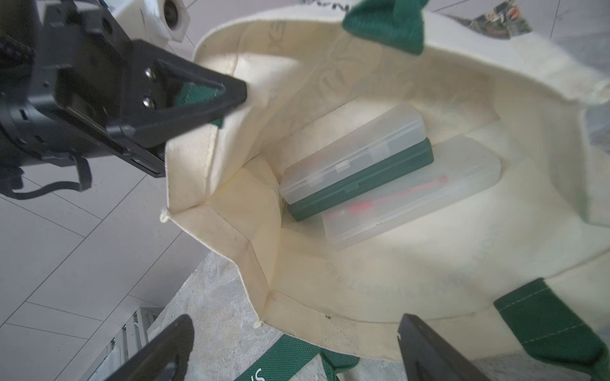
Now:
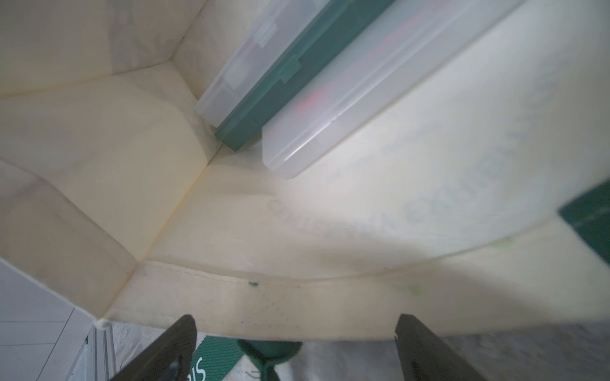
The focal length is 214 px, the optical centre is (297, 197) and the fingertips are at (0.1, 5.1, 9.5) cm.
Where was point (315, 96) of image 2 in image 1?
[363, 207]
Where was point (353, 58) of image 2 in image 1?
[390, 194]
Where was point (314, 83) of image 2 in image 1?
[363, 198]
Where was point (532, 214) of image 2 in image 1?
[482, 302]
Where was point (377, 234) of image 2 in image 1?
[402, 299]
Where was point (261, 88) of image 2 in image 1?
[329, 191]
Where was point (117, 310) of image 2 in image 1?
[266, 317]
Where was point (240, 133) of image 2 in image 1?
[306, 212]
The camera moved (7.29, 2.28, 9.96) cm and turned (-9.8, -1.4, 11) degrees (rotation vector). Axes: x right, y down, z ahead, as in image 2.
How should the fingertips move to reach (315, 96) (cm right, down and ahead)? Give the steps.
Match in image 1: (363, 207)
Lens distortion: small, but non-square pixels can throw off triangulation
Depth ≈ 16.7 cm
Right of the camera ≈ 1.4 cm
Down from the camera ≈ -7.4 cm
From the fingertips = (right, down, depth) - fingertips = (1.4, -7.4, 16.7) - (0.1, 5.1, 9.5) = (1.3, -12.5, 7.2) cm
Between the fingers? no
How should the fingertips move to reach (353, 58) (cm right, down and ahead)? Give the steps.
Match in image 1: (390, 194)
Lens distortion: small, but non-square pixels can throw off triangulation
Depth ≈ 15.2 cm
Right of the camera ≈ 4.0 cm
Down from the camera ≈ -9.2 cm
From the fingertips = (right, down, depth) - fingertips = (4.0, -9.2, 15.2) - (0.1, 5.1, 9.5) = (3.9, -14.3, 5.7) cm
Between the fingers? no
